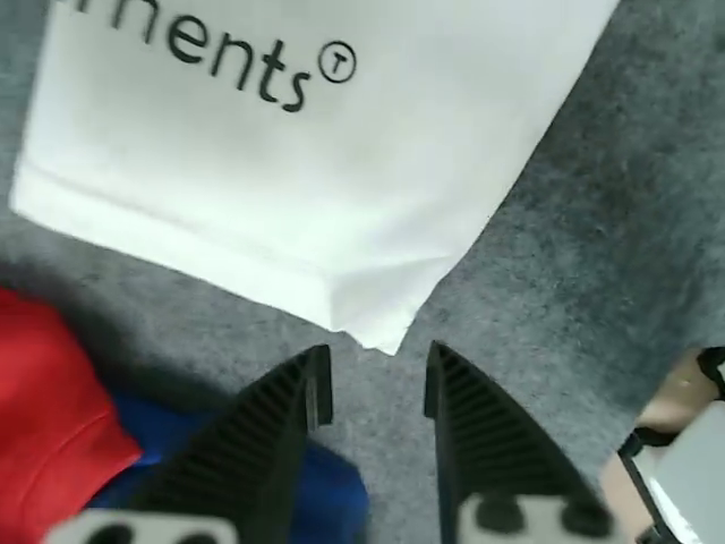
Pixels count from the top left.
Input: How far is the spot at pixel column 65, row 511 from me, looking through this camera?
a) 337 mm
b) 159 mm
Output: b) 159 mm
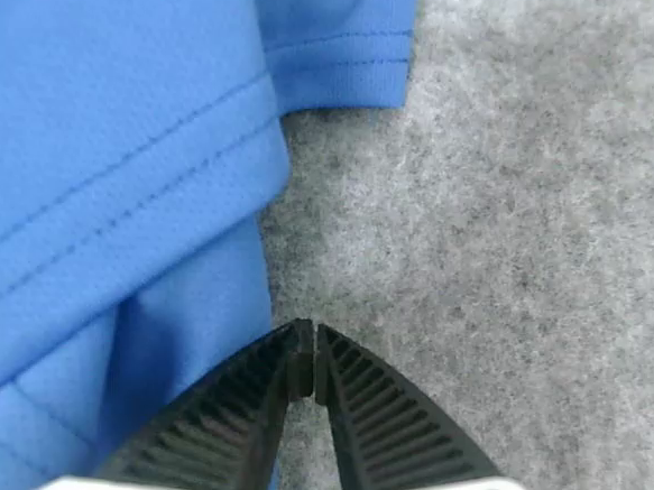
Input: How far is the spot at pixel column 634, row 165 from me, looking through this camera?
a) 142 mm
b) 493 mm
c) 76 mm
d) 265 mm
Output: a) 142 mm
